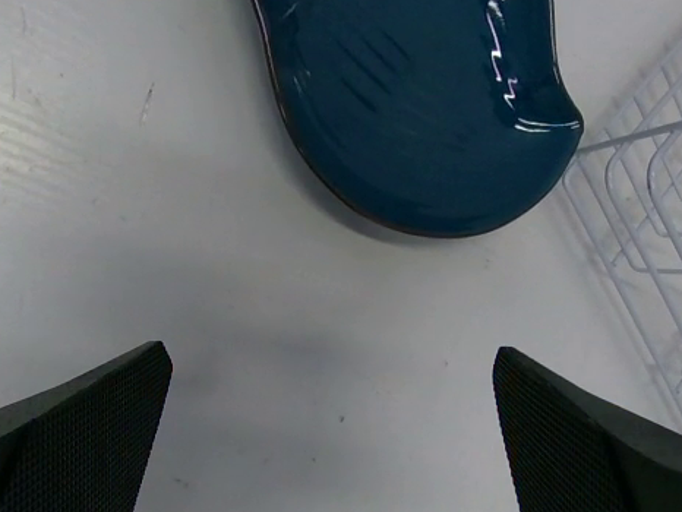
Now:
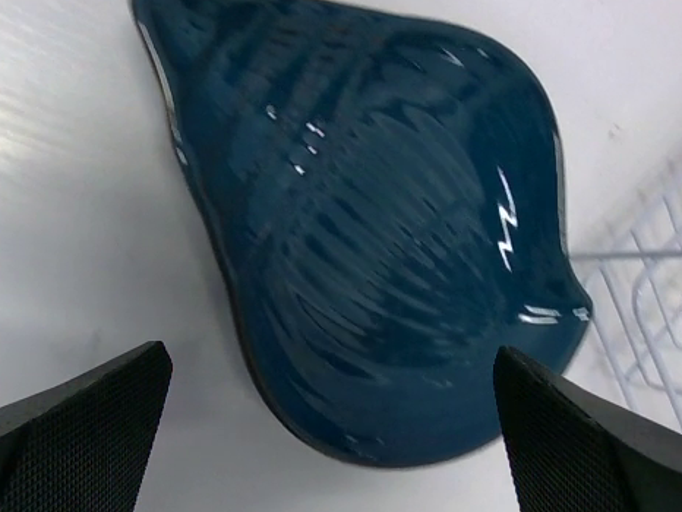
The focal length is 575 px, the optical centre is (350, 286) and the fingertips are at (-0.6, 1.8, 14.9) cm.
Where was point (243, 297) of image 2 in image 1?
[279, 50]
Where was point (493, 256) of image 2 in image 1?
[489, 66]
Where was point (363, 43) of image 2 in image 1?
out of view
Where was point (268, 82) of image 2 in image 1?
out of view
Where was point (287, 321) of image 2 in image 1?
[315, 82]
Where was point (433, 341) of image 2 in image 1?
[440, 133]
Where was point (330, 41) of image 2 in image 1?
out of view
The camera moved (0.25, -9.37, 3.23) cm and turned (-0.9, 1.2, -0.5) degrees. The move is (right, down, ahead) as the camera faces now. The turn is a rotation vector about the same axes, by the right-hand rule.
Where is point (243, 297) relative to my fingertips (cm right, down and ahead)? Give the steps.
Same point in image 1: (279, 50)
Lens distortion: small
Without the rotation = (279, 50) rotated by (0.9, -1.2, 0.5) degrees = (268, 38)
Disparity in y = 38 - 297 = -259 px
Pixels from centre = 38 - 286 = -248 px
Depth = (focal length * move down - pixels from centre * move ahead) / disparity = (575 * (-9.37) - (-248) * 3.23) / (-259) = (-5387.75 - (-801.04)) / (-259) = -4586.71 / (-259) = 17.7 cm
Right of the camera = (x - centre x) * depth / focal length = (243 - 350) * 17.7 / 575 = -3.3 cm
Down from the camera = (y - centre y) * depth / focal length = (297 - 286) * 17.7 / 575 = 0.3 cm
From the fingertips = (right, down, depth) - fingertips = (-3.3, 0.3, 17.7) - (-0.6, 1.8, 14.9) = (-2.7, -1.5, 2.8) cm
Between the fingers? no
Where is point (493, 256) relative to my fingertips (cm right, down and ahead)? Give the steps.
Same point in image 1: (489, 66)
Lens distortion: small
Without the rotation = (489, 66) rotated by (0.9, -1.2, 0.5) degrees = (479, 58)
Disparity in y = 58 - 256 = -198 px
Pixels from centre = 58 - 286 = -228 px
Depth = (focal length * move down - pixels from centre * move ahead) / disparity = (575 * (-9.37) - (-228) * 3.23) / (-198) = (-5387.75 - (-736.44)) / (-198) = -4651.31 / (-198) = 23.5 cm
Right of the camera = (x - centre x) * depth / focal length = (493 - 350) * 23.5 / 575 = 5.8 cm
Down from the camera = (y - centre y) * depth / focal length = (256 - 286) * 23.5 / 575 = -1.2 cm
From the fingertips = (right, down, depth) - fingertips = (5.8, -1.2, 23.5) - (-0.6, 1.8, 14.9) = (6.4, -3.0, 8.6) cm
Between the fingers? no
